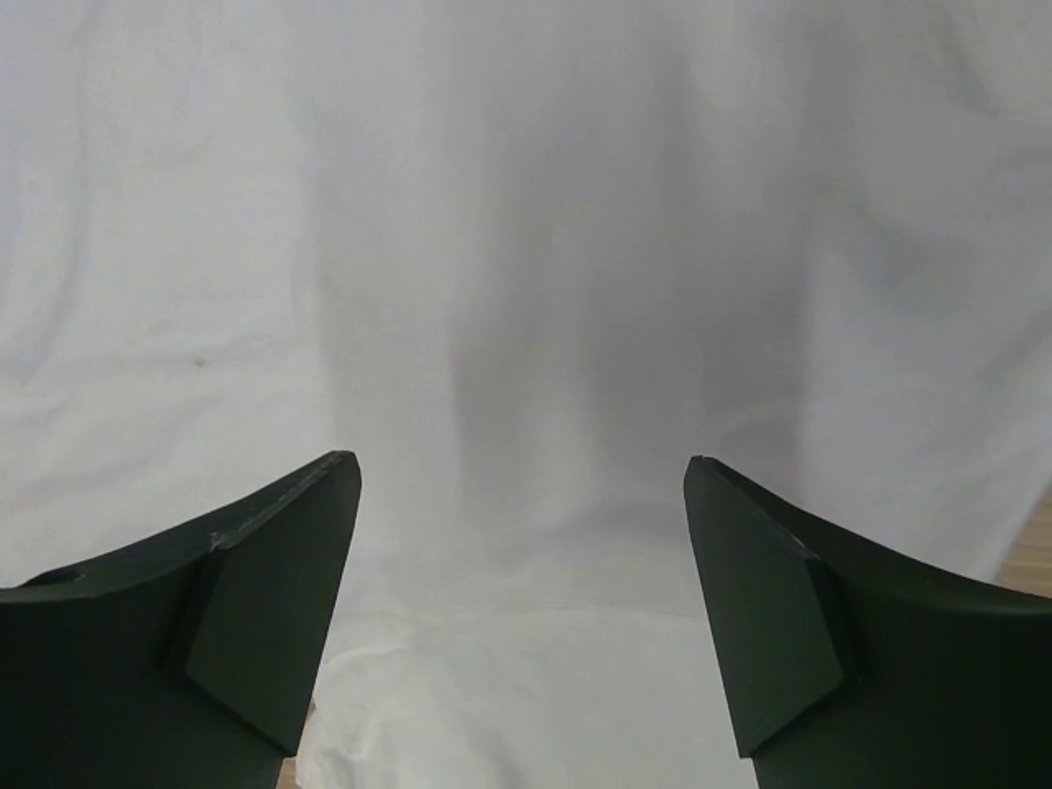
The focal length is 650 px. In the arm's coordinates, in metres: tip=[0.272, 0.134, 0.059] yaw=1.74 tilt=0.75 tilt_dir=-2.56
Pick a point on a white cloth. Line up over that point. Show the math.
White cloth: pixel (538, 253)
Where the gripper would land: (573, 427)
Offset right in the picture ~ -0.010 m
Offset up in the picture ~ 0.049 m
Picture right, in the arm's axes = (cos(yaw), sin(yaw)) = (cos(1.74), sin(1.74)) = (-0.168, 0.986)
Picture up, in the arm's axes = (-sin(yaw), cos(yaw)) = (-0.986, -0.168)
Move = offset right * picture right + offset up * picture up = -0.010 * (-0.168, 0.986) + 0.049 * (-0.986, -0.168) = (-0.047, -0.018) m
New position = tip + move = (0.272, 0.134) + (-0.047, -0.018) = (0.225, 0.116) m
Length of the move = sqrt((-0.047)**2 + (-0.018)**2) = 0.050 m
Already lined up (within 0.02 m)? 0.050 >= 0.02, so no
